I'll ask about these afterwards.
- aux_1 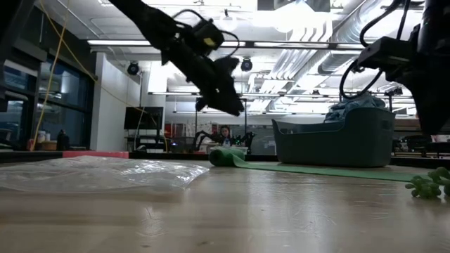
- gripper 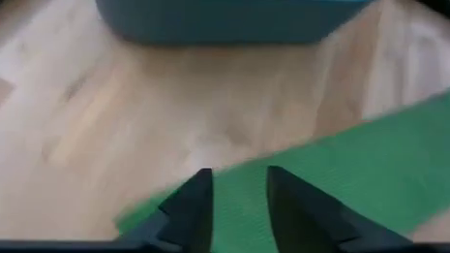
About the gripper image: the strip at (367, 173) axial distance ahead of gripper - 5.8 inches
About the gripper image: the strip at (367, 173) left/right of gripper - right
